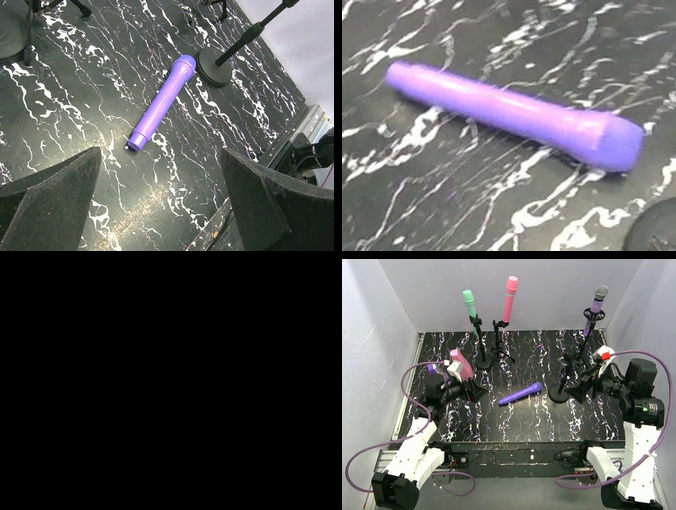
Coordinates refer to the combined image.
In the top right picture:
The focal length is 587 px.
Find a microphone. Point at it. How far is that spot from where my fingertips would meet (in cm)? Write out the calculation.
Where the fingertips would meet: at (472, 249), depth ≈ 14.9 cm
Microphone: at (517, 112), depth ≈ 49.9 cm
Ahead = object depth − fingertip depth = 49.9 − 14.9 = 35.0 cm
Right of the fingertips ≈ 3.4 cm
Down from the fingertips ≈ -7.0 cm
Straight-line distance = √(ahead² + right² + down²) = √(35.0² + 3.4² + (-7.0)²) = 35.9 cm
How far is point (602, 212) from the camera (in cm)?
49.2
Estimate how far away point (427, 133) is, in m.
0.539
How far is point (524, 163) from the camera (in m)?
0.517
